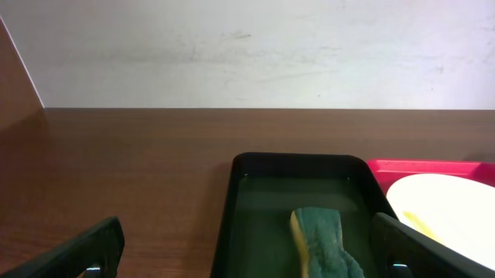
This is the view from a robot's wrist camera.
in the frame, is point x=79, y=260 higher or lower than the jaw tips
lower

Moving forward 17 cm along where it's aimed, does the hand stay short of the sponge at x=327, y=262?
no

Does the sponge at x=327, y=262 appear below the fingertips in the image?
yes

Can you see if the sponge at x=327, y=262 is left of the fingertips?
no

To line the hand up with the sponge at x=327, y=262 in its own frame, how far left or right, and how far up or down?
right 7.4 cm, then down 13.2 cm

